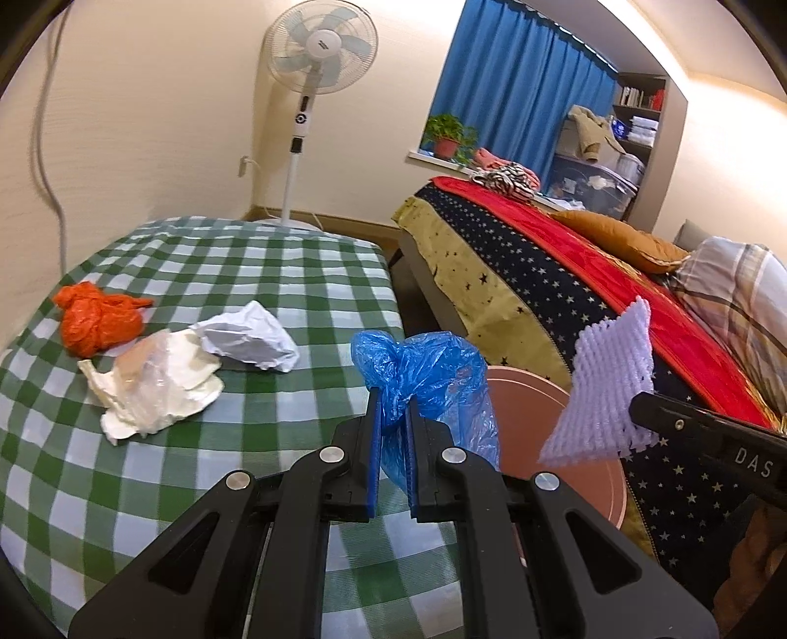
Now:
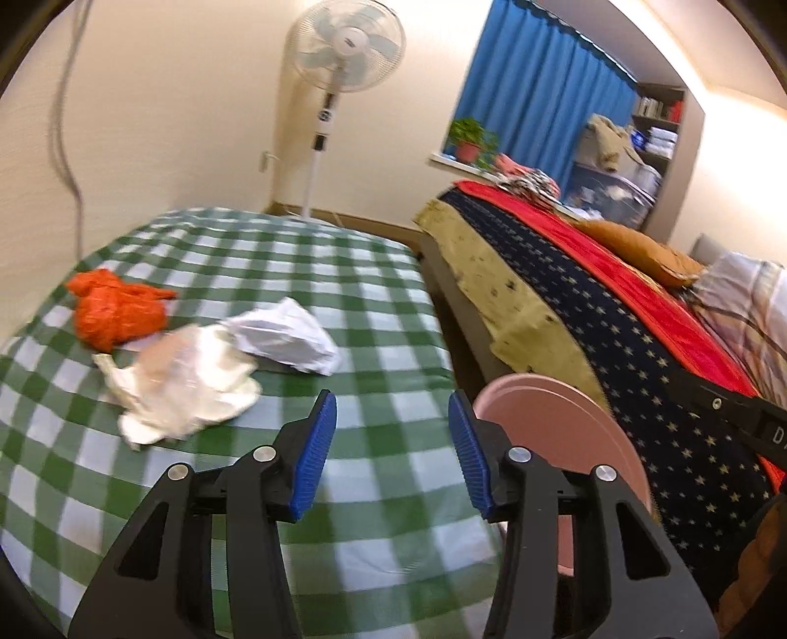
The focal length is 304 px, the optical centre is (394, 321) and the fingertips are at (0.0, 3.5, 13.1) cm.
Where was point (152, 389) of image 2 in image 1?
[128, 390]
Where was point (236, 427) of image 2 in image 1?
[202, 422]
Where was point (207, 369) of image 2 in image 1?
[177, 370]
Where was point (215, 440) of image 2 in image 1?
[184, 434]
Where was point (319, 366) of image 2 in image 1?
[278, 364]
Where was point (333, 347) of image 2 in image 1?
[293, 345]
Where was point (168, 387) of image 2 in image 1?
[141, 387]
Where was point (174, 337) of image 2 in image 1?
[148, 342]
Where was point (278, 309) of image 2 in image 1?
[244, 312]
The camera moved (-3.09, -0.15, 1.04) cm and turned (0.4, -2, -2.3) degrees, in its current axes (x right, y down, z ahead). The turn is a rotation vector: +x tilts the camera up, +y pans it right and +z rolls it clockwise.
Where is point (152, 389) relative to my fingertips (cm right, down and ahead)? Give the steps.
Same point in image 1: (128, 390)
Lens distortion: too large to triangulate
Depth ~ 13.7 cm
Right of the camera ~ -14.6 cm
Down from the camera ~ 4.1 cm
Offset = (right, down, depth) - fingertips = (-14.6, 4.1, 13.7) - (0.0, 3.5, 13.1) = (-14.6, 0.6, 0.6) cm
Between the fingers? no
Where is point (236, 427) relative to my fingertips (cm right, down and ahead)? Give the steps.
Same point in image 1: (202, 422)
Lens distortion: too large to triangulate
Depth ~ 18.0 cm
Right of the camera ~ -10.9 cm
Down from the camera ~ 7.3 cm
Offset = (right, down, depth) - fingertips = (-10.9, 7.3, 18.0) - (0.0, 3.5, 13.1) = (-10.9, 3.8, 4.9) cm
Between the fingers? no
